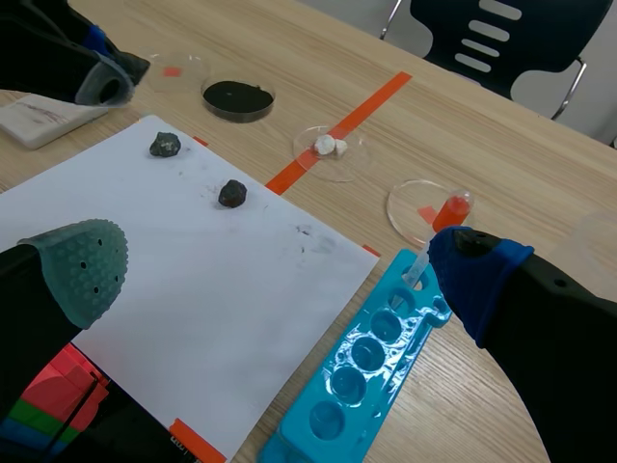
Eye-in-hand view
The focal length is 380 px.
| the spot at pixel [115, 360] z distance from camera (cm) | 26.4 |
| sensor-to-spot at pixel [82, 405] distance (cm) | 24.4 |
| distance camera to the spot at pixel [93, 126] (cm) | 39.7 |
